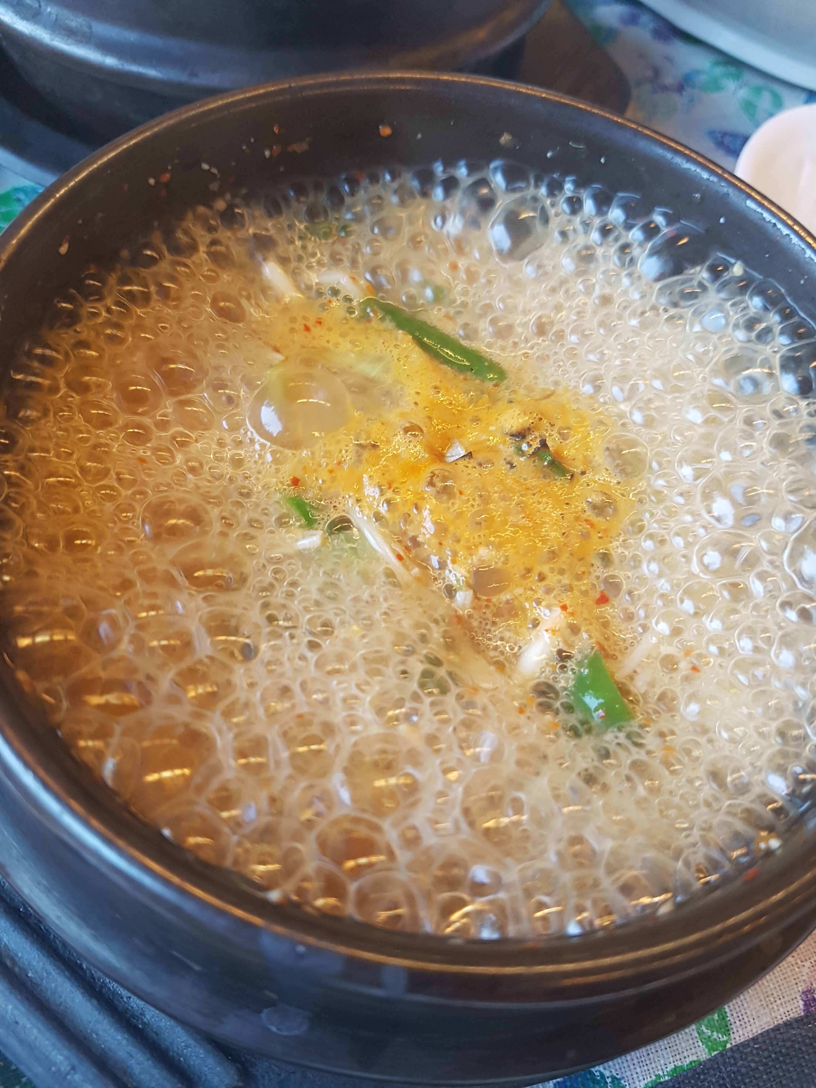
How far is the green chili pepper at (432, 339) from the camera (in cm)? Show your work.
Opposite edges: (362, 299), (503, 381)
Actual span ≈ 3.1 cm
Span in pixels = √((503 − 362)² + (381 − 299)²) = 163 px
Focal length ≈ 820 px
Distance from the camera = focal length × actual span / span in pixels = 820 × 3.1 / 163 = 15.6 cm
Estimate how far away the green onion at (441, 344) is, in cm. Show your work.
Opposite edges: (363, 299), (501, 382)
Actual span ≈ 3.1 cm
Span in pixels = √((501 − 363)² + (382 − 299)²) = 161 px
Distance from the camera = focal length × actual span / span in pixels = 820 × 3.1 / 161 = 15.8 cm
